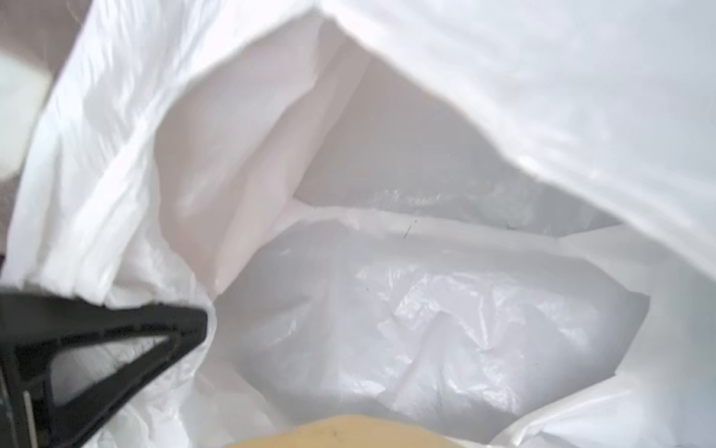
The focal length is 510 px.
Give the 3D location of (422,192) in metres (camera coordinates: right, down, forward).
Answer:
(0.042, -0.018, 0.347)

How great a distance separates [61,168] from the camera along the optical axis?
5.17 inches

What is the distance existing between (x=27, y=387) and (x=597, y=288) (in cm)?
28.7

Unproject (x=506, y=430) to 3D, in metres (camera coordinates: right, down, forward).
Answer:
(0.086, 0.113, 0.296)

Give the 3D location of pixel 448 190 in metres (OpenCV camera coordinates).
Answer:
(0.058, -0.019, 0.342)

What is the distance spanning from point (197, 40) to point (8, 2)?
51.2 cm

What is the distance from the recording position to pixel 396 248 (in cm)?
34.2

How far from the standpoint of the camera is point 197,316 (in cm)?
20.1

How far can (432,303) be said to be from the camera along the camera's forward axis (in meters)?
0.327

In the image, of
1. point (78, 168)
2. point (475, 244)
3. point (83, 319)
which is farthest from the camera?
point (475, 244)

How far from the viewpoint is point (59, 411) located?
0.172m

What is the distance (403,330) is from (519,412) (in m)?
0.082

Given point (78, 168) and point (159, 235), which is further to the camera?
point (159, 235)

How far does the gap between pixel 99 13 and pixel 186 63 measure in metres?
0.021

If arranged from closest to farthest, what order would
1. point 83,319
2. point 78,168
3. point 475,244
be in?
1. point 78,168
2. point 83,319
3. point 475,244

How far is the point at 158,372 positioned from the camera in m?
0.196

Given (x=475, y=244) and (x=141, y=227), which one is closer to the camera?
(x=141, y=227)

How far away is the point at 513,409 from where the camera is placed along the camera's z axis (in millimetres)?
300

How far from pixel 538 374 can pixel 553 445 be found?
3.8cm

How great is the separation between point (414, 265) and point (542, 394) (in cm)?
10.5

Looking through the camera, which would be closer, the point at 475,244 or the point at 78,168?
the point at 78,168

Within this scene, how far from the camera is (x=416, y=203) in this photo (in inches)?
13.62

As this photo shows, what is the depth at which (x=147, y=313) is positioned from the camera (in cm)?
17.9
